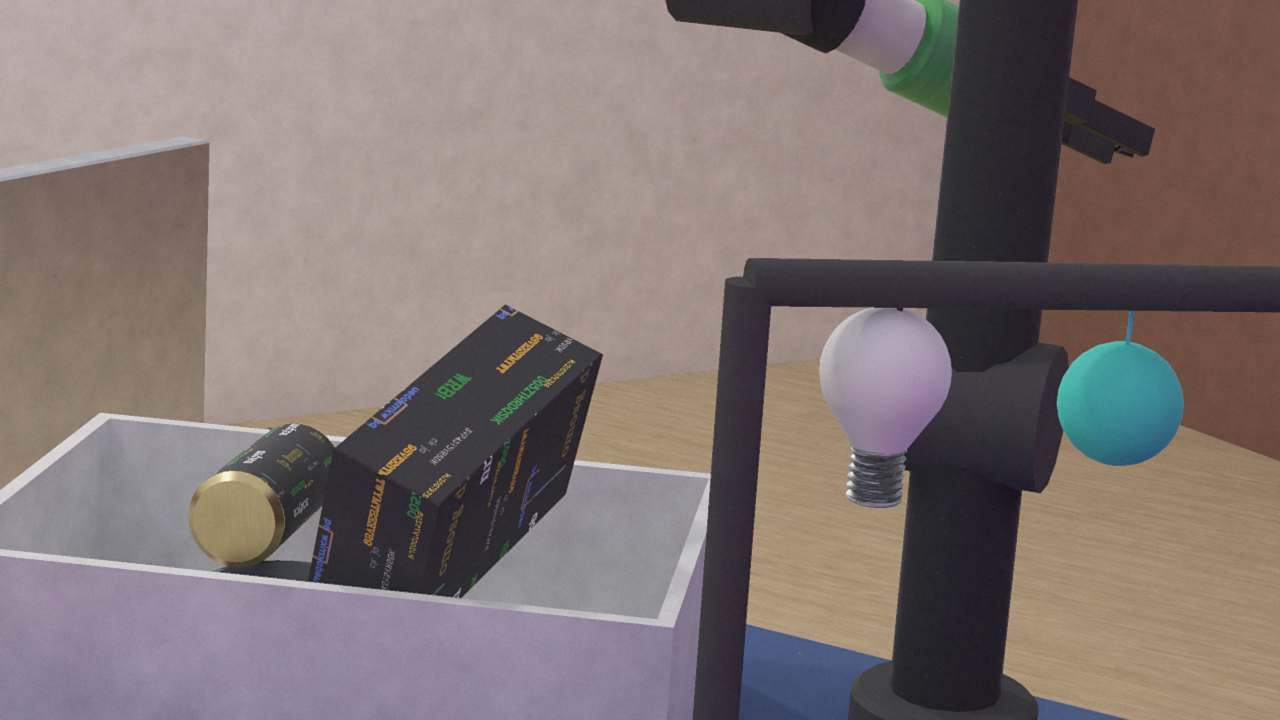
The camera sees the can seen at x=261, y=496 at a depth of 1.3 meters.
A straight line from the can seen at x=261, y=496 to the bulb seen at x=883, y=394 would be 0.4 meters long.
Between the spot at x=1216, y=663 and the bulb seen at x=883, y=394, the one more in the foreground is the bulb seen at x=883, y=394.
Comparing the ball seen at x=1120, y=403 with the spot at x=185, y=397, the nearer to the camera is the ball seen at x=1120, y=403.
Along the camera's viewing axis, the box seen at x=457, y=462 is 1.3 meters out.
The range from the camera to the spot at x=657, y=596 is 1.5 meters.
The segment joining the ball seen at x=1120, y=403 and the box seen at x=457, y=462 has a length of 0.3 meters.
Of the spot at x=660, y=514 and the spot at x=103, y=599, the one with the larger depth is the spot at x=660, y=514.
